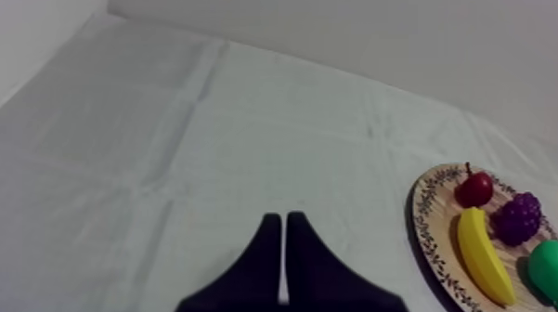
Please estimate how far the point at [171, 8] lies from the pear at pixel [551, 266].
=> Straight line: 752 millimetres.
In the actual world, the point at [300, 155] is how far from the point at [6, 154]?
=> Close to 364 millimetres.
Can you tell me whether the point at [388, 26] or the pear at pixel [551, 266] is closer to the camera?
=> The pear at pixel [551, 266] is closest.
